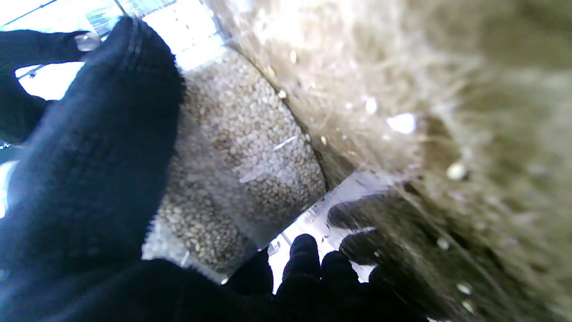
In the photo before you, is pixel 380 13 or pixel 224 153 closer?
pixel 380 13

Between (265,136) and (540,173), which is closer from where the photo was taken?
(540,173)

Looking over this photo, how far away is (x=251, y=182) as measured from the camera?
0.082 metres

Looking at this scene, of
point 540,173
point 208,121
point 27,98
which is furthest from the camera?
point 27,98

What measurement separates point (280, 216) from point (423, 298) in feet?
0.193

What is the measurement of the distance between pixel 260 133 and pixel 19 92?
0.683ft

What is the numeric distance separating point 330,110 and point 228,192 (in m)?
0.043

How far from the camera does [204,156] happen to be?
0.077m

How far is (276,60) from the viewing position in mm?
67

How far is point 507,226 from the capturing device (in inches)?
1.50

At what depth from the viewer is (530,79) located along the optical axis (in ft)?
0.080

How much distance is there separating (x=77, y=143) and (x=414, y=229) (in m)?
0.081

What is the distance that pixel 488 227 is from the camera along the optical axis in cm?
4.2

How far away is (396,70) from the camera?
0.037 metres

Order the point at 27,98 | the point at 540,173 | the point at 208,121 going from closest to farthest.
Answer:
the point at 540,173
the point at 208,121
the point at 27,98

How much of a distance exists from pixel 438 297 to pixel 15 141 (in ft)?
0.936

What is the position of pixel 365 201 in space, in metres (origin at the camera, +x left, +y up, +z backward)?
(-0.024, -0.011, -0.076)

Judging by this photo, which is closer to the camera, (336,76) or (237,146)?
(336,76)

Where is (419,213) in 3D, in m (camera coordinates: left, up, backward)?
(-0.030, -0.011, -0.056)

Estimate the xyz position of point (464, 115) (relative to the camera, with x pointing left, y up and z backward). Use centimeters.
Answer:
(-2.4, 0.7, -3.3)

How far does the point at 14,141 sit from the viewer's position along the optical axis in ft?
0.602

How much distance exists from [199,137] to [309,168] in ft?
0.123

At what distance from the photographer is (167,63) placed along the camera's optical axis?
0.066m
